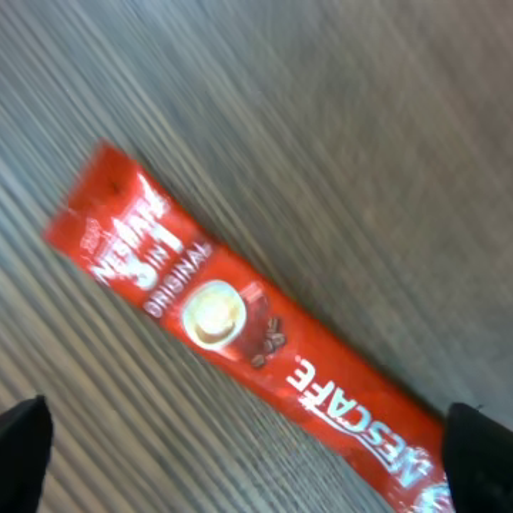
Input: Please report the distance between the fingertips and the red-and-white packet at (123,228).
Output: 62 millimeters
